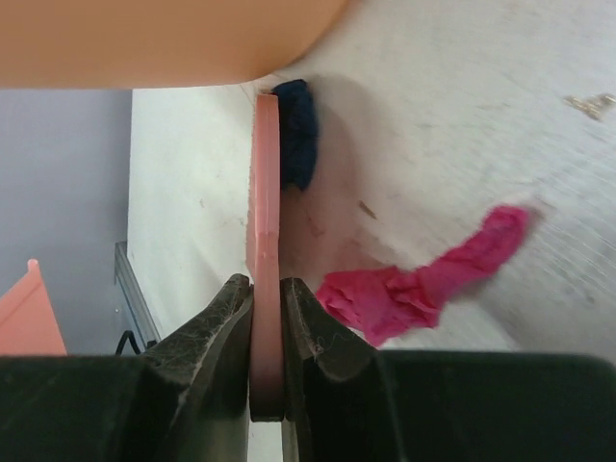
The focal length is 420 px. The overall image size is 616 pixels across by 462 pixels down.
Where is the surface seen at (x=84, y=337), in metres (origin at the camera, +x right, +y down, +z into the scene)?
(-0.403, 0.192, 0.720)

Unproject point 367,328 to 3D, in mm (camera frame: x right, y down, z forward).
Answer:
(23, 39, 170)

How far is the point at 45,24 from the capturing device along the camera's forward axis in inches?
4.81

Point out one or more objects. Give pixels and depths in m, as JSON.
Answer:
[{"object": "pink brush handle", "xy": [265, 192], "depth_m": 0.152}]

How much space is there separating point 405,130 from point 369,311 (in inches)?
2.88

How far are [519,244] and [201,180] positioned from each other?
0.861 feet

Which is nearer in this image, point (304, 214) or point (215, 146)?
point (304, 214)

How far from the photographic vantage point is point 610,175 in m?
0.116

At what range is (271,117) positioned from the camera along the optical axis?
0.548 feet

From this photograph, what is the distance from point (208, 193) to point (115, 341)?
1.882ft

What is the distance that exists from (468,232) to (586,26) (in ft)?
0.224

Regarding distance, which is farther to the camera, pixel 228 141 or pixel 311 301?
pixel 228 141

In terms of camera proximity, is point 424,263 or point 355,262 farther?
point 355,262

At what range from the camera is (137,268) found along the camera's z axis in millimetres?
571

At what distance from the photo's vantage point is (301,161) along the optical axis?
21.7 centimetres

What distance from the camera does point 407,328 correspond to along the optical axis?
0.172 metres

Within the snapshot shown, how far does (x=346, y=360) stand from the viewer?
0.238 feet

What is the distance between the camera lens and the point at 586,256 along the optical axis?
0.404 feet
